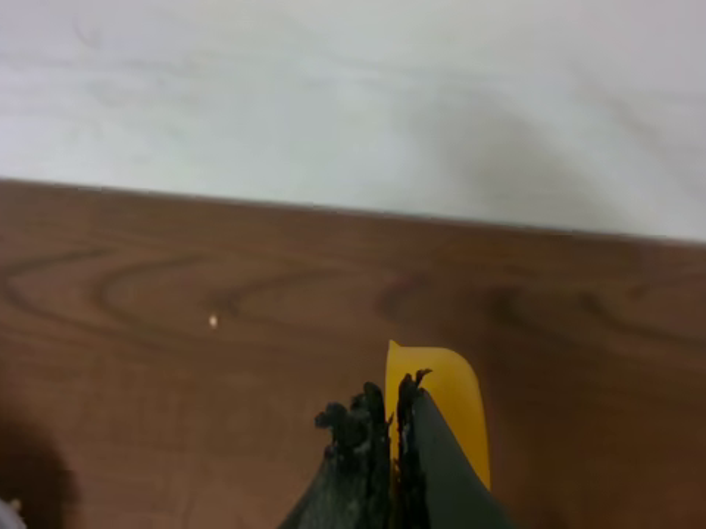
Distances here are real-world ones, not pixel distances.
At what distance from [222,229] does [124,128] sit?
11.3cm

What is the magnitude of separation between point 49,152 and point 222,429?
296mm

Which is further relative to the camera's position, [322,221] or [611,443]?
[322,221]

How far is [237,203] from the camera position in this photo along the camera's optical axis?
454 millimetres

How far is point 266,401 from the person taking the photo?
35.4cm

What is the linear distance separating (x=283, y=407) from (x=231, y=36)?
0.841ft

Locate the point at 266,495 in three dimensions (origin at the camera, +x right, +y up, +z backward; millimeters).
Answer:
(-57, -154, -321)

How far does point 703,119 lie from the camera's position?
303 mm

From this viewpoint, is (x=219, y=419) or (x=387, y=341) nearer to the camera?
(x=219, y=419)

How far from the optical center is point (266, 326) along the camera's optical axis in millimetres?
385

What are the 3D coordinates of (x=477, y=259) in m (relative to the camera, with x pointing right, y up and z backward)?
(0.109, 0.004, -0.412)

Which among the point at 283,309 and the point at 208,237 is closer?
the point at 283,309

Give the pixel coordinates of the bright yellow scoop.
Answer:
(446, 390)

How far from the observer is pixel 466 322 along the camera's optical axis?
381mm

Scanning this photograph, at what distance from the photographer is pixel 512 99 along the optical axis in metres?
0.31

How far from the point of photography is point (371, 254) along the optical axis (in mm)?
417

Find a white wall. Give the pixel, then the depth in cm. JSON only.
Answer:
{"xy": [384, 102], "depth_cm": 33.3}

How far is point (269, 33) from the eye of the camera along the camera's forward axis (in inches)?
11.95

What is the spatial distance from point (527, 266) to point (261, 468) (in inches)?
10.44
